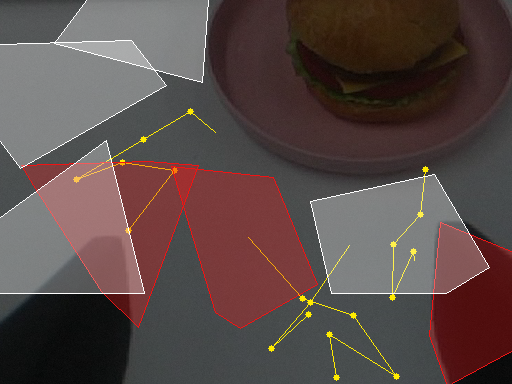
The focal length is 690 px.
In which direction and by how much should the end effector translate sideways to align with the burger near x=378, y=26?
The TCP must translate sideways to align with the burger near x=378, y=26, by 6.6 cm right.

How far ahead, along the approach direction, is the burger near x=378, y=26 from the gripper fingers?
Along where the gripper points, the separation between its tips and the burger near x=378, y=26 is 27.1 cm.

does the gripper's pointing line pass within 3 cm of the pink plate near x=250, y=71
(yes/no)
No.

